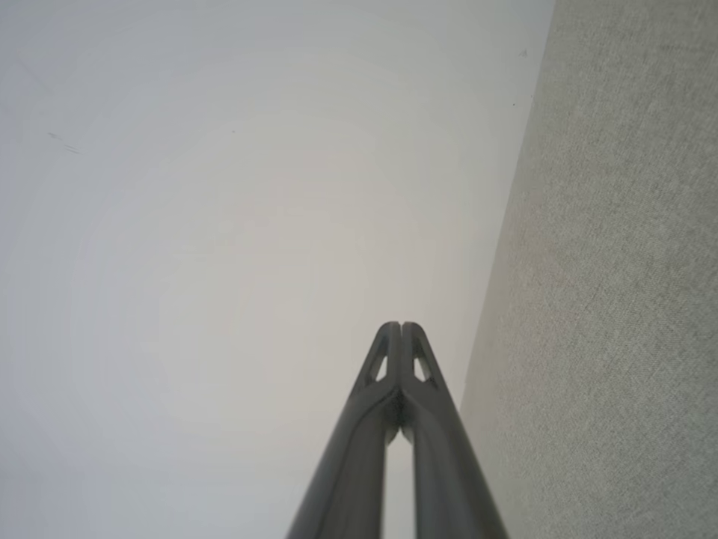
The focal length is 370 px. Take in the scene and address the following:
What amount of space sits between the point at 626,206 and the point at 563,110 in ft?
0.342

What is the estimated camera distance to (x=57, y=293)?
0.583m

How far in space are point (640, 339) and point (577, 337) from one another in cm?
5.5

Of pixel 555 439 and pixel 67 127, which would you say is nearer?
pixel 555 439

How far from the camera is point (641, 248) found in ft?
0.525

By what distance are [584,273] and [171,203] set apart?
1.677 feet

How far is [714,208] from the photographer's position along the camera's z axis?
0.122 meters

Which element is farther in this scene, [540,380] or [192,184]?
[192,184]

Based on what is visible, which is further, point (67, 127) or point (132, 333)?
point (132, 333)

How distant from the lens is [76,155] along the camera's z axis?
0.503 metres

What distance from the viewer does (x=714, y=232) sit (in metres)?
0.122

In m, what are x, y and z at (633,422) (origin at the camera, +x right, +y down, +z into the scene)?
(0.133, 0.075, 0.165)

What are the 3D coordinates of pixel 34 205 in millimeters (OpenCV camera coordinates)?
(-439, -87, 530)

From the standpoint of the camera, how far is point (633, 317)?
0.165 m

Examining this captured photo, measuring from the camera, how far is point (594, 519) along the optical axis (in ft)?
0.643

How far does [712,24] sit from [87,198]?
2.098 ft

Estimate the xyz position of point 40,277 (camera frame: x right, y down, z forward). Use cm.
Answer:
(-46.5, 1.2, 57.4)

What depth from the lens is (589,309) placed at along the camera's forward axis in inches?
7.88

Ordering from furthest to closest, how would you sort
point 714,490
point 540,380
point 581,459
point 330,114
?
1. point 330,114
2. point 540,380
3. point 581,459
4. point 714,490

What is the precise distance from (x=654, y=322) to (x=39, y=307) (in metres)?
0.758

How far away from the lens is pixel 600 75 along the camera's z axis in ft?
0.638

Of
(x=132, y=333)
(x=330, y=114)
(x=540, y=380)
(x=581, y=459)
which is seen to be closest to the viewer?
(x=581, y=459)
